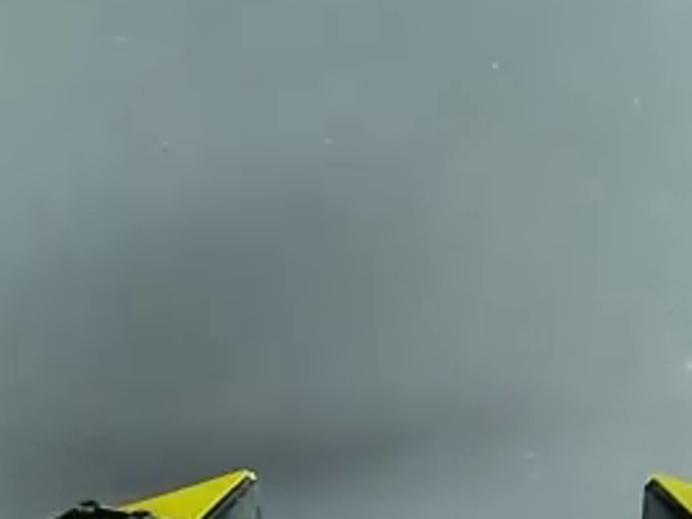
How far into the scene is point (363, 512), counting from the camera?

205 millimetres.

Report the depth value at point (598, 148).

227 millimetres.

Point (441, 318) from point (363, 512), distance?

84 millimetres.

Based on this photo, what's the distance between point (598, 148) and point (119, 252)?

213 millimetres.

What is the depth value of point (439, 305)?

217 millimetres.

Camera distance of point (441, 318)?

216 millimetres.

